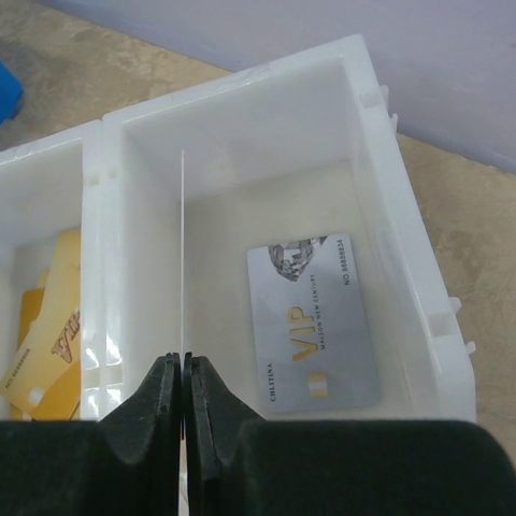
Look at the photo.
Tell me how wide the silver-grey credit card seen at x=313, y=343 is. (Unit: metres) About 0.054 metres
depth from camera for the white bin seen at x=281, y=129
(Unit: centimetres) About 22.7 centimetres
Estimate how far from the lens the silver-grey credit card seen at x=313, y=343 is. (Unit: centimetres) About 22.7 centimetres
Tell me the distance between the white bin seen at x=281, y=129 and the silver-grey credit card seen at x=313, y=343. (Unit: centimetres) About 10.5 centimetres
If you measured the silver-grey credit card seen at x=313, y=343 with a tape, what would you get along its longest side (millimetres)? About 86 millimetres
